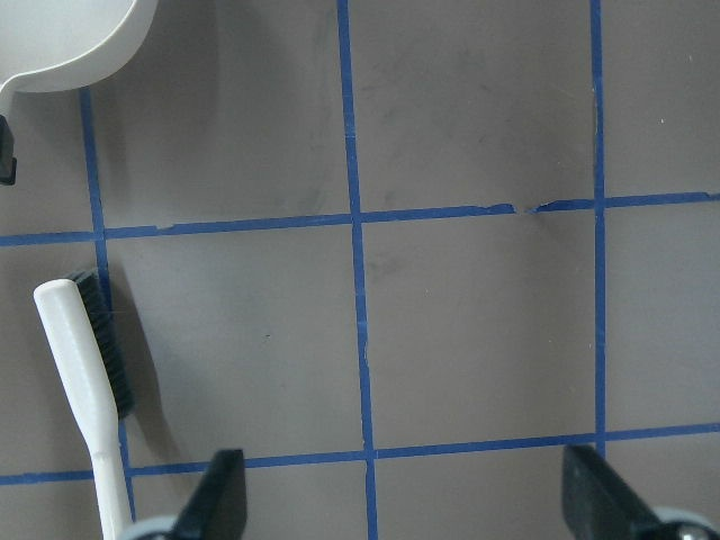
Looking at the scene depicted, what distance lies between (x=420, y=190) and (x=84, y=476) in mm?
440

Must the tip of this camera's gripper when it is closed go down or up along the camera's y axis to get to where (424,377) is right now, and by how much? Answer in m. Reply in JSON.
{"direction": "down", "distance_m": 0.051}

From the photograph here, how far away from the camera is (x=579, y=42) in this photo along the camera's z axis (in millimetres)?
488

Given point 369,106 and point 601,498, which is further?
point 369,106

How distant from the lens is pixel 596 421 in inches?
20.93

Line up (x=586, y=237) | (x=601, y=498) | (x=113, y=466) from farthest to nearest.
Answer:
(x=586, y=237) → (x=113, y=466) → (x=601, y=498)

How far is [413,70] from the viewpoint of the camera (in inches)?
19.13

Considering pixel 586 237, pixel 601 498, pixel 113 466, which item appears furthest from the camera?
pixel 586 237

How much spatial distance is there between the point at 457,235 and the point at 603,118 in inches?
7.02

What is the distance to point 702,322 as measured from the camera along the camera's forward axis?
0.52 m

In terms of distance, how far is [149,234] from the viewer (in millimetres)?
495

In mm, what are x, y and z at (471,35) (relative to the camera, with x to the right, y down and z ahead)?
(98, -216, 484)

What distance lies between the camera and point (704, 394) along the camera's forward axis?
532mm

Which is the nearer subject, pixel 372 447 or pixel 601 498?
pixel 601 498

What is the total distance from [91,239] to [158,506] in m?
0.28

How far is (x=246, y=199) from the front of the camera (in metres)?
0.49

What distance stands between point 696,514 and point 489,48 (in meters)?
0.53

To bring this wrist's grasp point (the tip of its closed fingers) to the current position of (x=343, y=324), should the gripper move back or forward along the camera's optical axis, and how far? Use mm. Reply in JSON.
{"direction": "forward", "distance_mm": 352}

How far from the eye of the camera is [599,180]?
0.50 meters

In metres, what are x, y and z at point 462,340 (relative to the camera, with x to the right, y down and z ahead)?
(0.096, 0.074, 0.518)

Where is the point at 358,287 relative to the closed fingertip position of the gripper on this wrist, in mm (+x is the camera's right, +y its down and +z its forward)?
(-19, -40, 348)

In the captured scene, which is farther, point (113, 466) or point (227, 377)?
point (227, 377)

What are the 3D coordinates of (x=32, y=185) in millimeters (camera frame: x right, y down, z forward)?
(-314, -76, 485)

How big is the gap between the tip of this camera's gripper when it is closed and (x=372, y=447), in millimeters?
387

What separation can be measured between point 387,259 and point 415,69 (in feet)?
0.59

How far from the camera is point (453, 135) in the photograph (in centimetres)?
49.4
